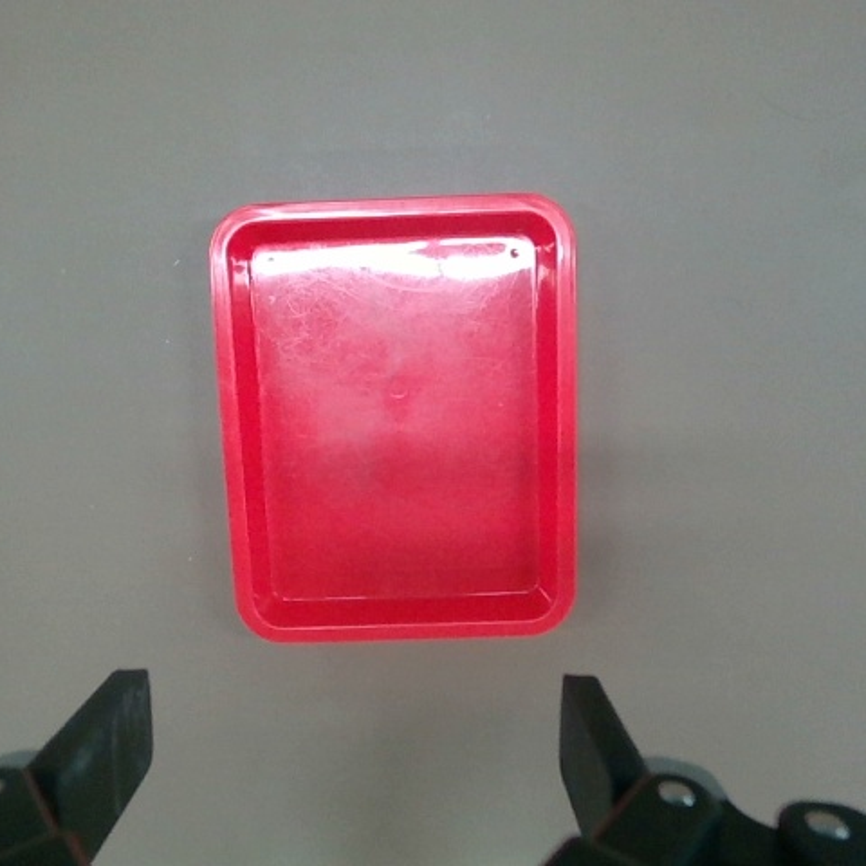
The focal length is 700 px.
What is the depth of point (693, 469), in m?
0.55
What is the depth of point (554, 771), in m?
0.59
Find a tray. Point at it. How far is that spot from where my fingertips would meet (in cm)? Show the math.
Where the fingertips would meet: pixel (362, 690), depth: about 16.4 cm
Tray: pixel (397, 334), depth: about 53.8 cm
Forward = object depth - fingertip depth = 53.8 - 16.4 = 37.4 cm
Right of the fingertips: about 0.2 cm
Down from the fingertips: about -13.8 cm
Distance = sqrt(forward^2 + right^2 + down^2) = sqrt(37.4^2 + 0.2^2 + (-13.8)^2) = 39.9 cm
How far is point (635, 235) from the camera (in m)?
0.53
